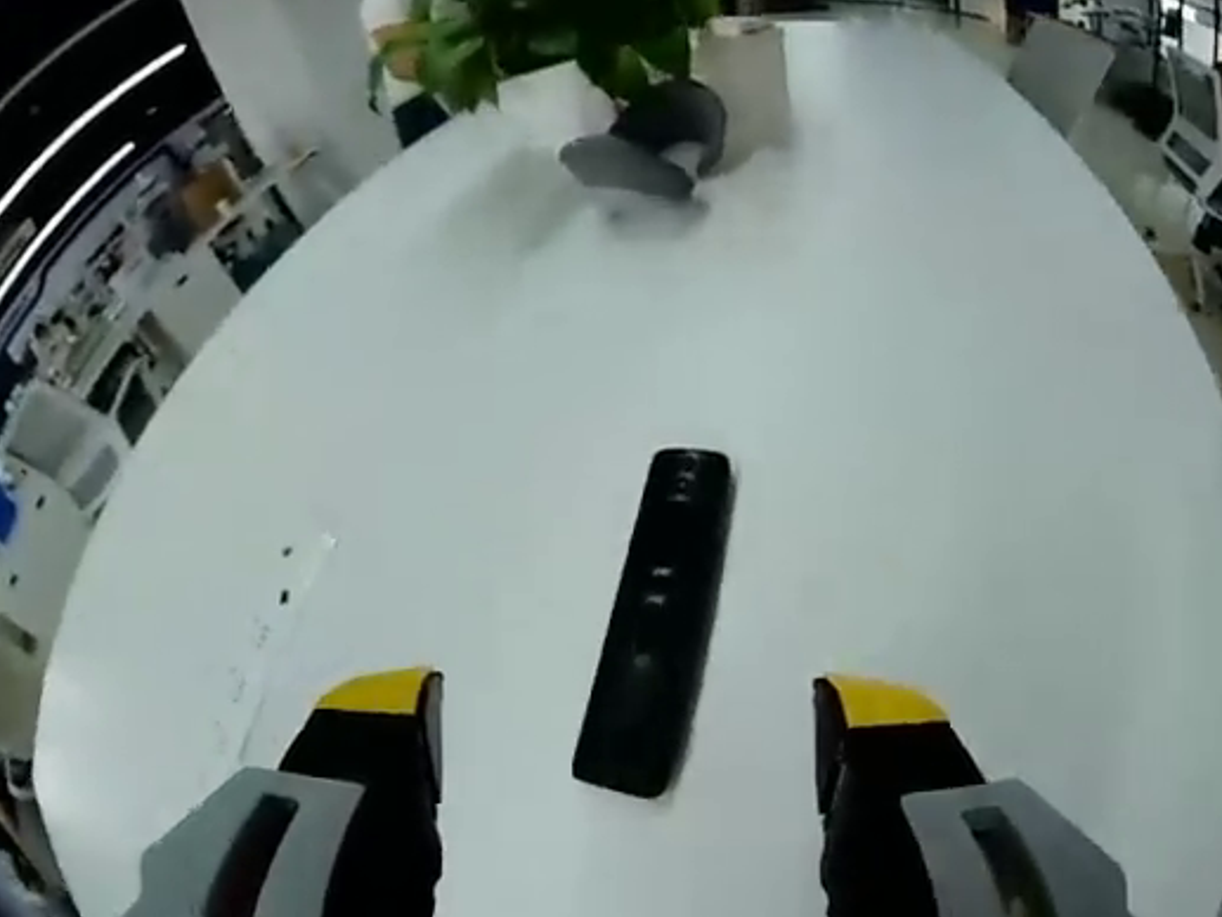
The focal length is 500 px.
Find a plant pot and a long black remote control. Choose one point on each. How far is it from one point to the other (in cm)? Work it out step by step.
Plant pot: pixel (549, 105), depth ~ 44.3 cm
Long black remote control: pixel (644, 696), depth ~ 17.0 cm
Gap across the image ~ 45.1 cm
Depth gap = 44.3 - 17.0 = 27.3 cm
Total distance = sqrt(gap across the image**2 + depth gap**2) = sqrt(45.1**2 + 27.3**2) = 52.7 cm
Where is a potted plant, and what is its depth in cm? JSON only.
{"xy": [596, 3], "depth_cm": 31.1}
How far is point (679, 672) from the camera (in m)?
0.176
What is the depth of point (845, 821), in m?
0.059
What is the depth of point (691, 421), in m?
0.257
